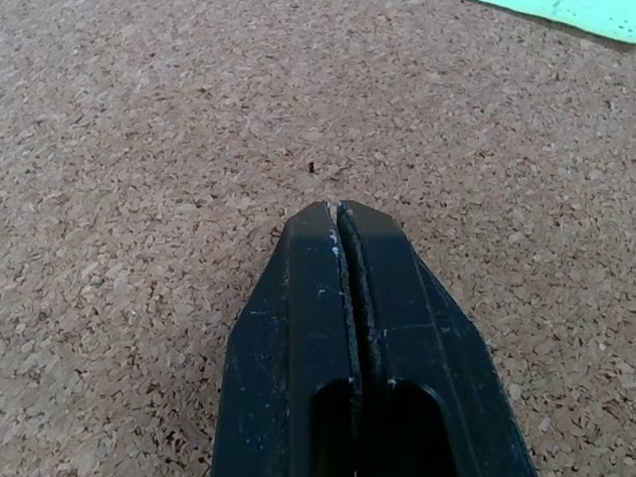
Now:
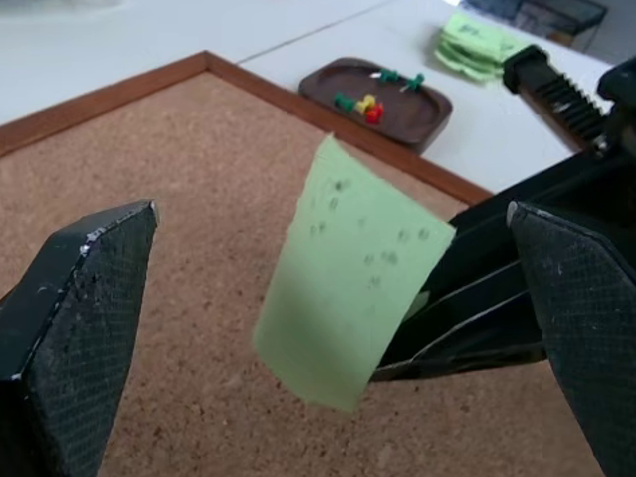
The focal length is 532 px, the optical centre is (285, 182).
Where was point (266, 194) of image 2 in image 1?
out of view
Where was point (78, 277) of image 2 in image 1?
on the gripper
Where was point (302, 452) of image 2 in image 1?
[498, 41]
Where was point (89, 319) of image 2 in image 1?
on the gripper
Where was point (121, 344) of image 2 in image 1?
on the gripper
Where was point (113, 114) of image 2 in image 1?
out of view
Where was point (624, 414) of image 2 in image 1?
on the gripper
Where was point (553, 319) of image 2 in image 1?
on the gripper
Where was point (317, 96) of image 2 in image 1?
out of view
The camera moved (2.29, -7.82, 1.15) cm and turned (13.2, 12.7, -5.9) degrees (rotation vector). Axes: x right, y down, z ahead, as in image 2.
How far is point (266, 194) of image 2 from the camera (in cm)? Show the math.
Match in image 1: out of view, so can't triangulate
Estimated depth ≈ 24.9 cm
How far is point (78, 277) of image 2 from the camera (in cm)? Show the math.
Match in image 1: it moves with the camera, so can't triangulate
Estimated depth ≈ 6.9 cm
